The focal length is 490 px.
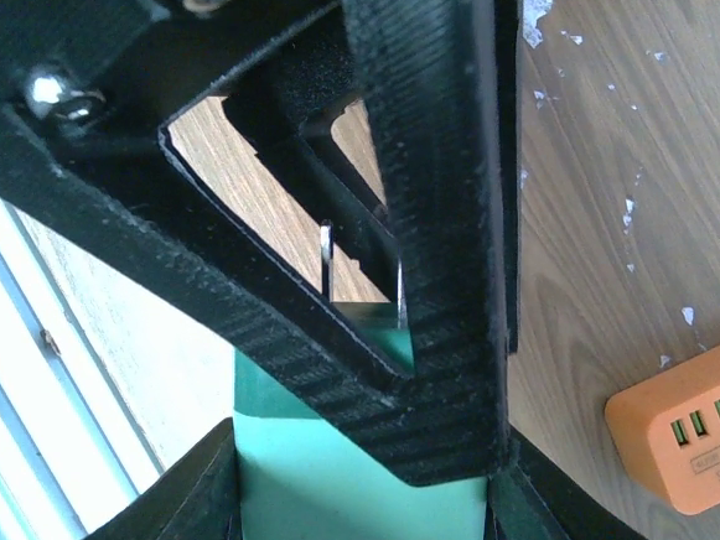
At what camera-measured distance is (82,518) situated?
0.219m

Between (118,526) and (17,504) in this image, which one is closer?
(118,526)

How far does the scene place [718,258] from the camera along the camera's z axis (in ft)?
0.788

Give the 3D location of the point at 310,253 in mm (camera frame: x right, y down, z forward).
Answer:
(-23, -8, 225)

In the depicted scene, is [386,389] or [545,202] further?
[545,202]

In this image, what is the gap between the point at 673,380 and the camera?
0.741 ft

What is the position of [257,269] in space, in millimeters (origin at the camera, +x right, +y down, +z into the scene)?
(-13, 0, 61)

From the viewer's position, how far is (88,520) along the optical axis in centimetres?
22.0

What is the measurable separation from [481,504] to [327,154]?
76 millimetres

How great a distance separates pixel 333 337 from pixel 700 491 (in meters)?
0.226

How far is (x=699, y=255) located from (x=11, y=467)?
342mm

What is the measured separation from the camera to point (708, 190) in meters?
0.239

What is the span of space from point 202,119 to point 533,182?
0.518ft

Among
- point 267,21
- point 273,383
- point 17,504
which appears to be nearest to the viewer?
point 267,21

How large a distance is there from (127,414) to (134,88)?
20.7cm

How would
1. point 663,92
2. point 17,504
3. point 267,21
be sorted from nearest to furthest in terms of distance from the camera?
point 267,21 < point 17,504 < point 663,92

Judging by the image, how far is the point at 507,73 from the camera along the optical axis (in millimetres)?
84

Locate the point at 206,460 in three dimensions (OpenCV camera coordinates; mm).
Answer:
(-23, 29, 72)

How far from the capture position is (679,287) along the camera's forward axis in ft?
0.783

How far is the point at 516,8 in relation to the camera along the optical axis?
8.2 centimetres

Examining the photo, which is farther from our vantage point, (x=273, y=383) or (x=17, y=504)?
(x=17, y=504)

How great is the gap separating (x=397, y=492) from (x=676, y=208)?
23.9 centimetres

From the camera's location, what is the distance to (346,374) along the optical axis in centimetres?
6.1
